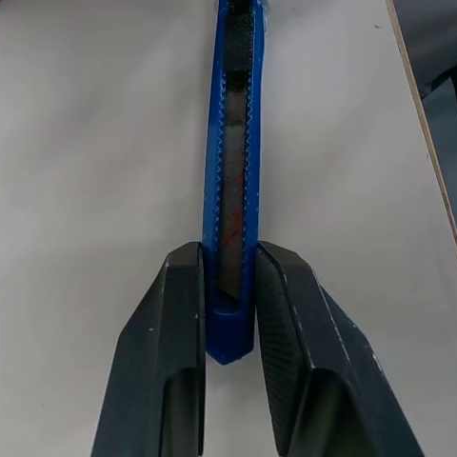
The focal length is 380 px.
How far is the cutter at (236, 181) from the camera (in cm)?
10.4
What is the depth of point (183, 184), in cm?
10.7
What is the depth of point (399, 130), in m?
0.111
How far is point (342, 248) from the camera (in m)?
0.103
